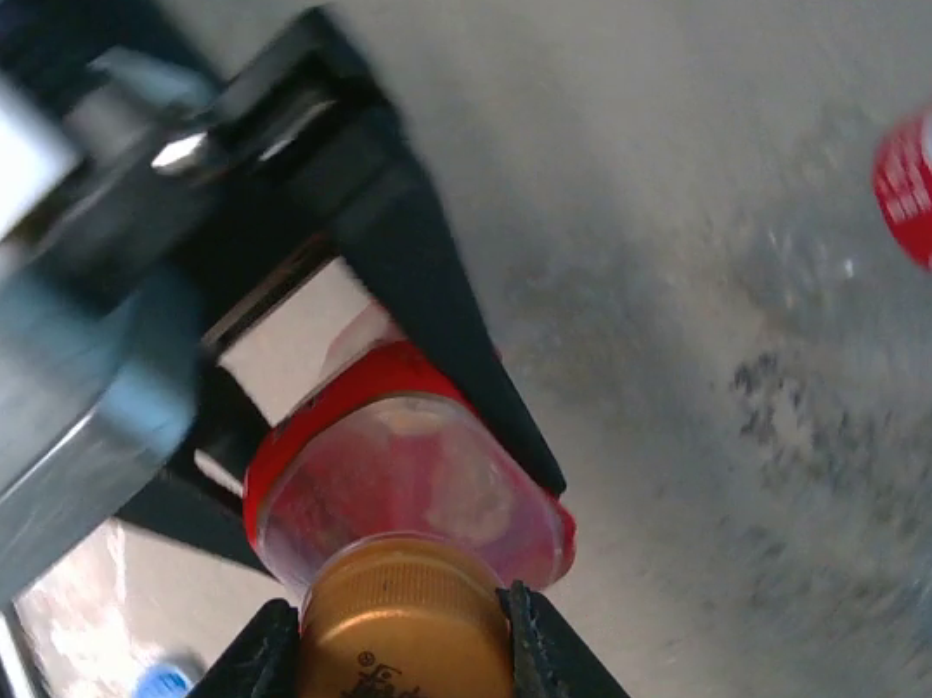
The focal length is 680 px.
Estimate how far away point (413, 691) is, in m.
0.077
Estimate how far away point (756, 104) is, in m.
0.383
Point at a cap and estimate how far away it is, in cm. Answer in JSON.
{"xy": [392, 601], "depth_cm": 8.1}
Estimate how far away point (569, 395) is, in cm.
35.1
